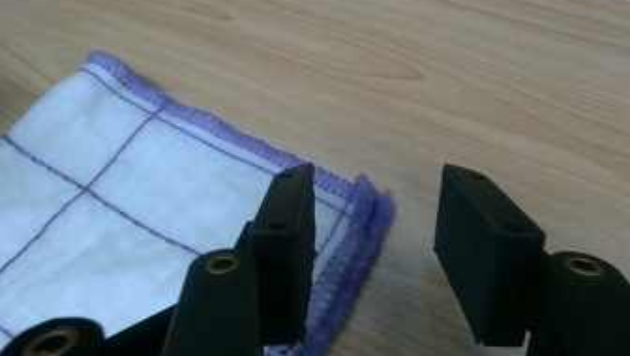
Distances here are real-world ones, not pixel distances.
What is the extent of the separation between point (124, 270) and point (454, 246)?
0.106 meters

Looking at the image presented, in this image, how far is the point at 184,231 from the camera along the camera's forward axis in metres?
0.140

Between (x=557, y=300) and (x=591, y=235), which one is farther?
(x=591, y=235)

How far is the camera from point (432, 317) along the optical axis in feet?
0.375

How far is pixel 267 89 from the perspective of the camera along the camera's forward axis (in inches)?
6.75

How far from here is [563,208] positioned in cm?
12.6

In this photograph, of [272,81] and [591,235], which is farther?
[272,81]

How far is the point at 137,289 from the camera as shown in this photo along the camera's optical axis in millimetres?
131

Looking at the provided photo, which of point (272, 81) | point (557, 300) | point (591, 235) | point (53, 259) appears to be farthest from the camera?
point (272, 81)

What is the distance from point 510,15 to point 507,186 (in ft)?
0.293

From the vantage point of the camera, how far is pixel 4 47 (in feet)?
0.694

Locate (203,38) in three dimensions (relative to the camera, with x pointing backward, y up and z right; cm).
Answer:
(-19.5, 6.6, -5.2)

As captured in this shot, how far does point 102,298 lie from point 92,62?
106 millimetres

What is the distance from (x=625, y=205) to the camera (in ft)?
0.405

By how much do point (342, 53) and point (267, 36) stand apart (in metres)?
0.038

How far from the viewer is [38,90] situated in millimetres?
190

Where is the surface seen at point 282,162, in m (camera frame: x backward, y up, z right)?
(-0.150, 0.006, -0.012)

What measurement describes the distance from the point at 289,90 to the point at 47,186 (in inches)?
3.92

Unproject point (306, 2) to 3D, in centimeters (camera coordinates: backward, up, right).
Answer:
(-19.9, 8.6, -0.4)

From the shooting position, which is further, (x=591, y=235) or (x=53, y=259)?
(x=53, y=259)

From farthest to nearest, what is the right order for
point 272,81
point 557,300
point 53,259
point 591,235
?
point 272,81 → point 53,259 → point 591,235 → point 557,300

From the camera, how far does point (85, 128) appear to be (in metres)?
0.172

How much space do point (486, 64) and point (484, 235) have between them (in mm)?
115
